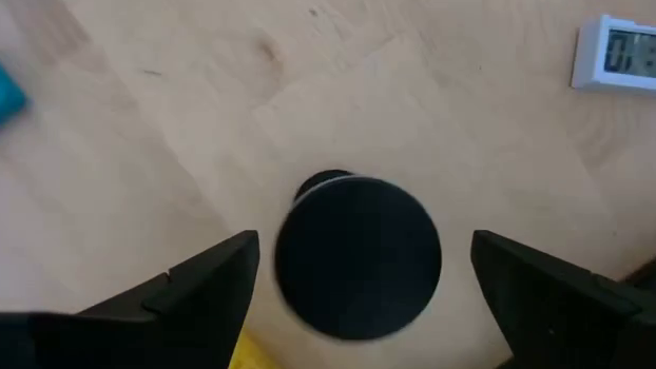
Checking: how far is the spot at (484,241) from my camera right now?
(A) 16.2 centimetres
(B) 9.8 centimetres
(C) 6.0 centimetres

B

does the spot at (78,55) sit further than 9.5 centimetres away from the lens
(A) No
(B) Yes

B

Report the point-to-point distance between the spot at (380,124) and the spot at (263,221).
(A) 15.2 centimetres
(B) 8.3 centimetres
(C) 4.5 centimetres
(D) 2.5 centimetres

B

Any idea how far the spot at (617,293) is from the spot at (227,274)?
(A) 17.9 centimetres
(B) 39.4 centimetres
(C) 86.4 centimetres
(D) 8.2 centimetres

D

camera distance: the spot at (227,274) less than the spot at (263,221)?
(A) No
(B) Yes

B

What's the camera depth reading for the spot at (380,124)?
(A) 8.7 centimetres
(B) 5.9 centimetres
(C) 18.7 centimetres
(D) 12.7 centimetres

C

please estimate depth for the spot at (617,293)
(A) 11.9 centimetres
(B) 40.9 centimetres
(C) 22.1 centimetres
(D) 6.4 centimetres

D

